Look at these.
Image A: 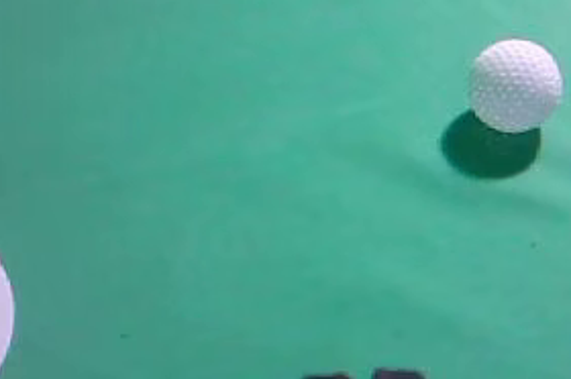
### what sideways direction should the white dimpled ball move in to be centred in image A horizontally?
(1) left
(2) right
1

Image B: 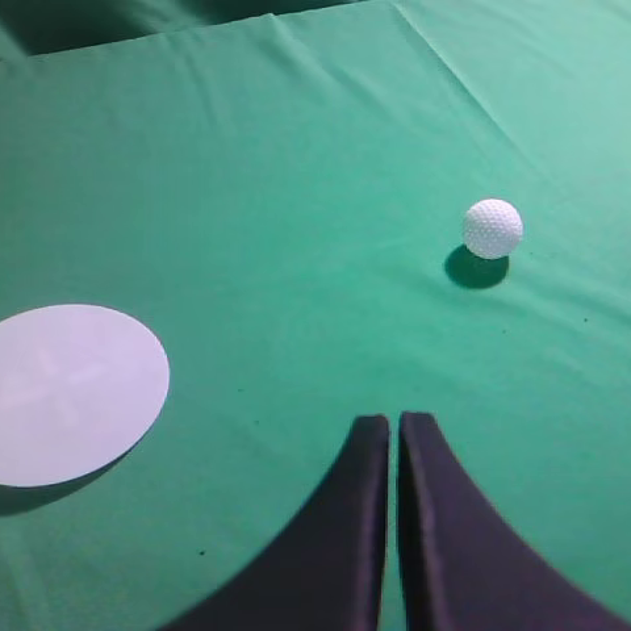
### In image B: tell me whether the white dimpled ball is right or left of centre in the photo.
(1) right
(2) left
1

